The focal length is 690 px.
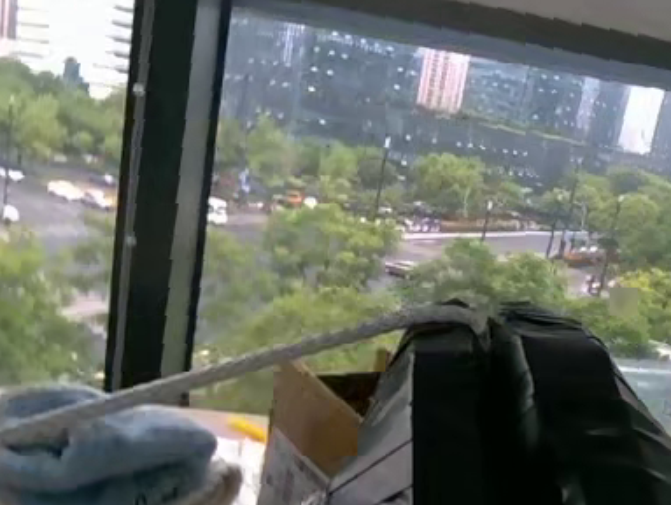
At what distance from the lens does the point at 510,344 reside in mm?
74

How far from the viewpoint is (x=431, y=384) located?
0.224 feet

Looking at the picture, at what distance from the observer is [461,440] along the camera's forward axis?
0.061m

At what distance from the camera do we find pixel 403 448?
0.062 meters

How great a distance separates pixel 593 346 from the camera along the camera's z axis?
0.237ft

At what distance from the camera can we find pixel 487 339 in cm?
7.9

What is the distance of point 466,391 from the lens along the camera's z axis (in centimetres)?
6.7

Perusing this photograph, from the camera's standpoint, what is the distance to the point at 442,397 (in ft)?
0.218
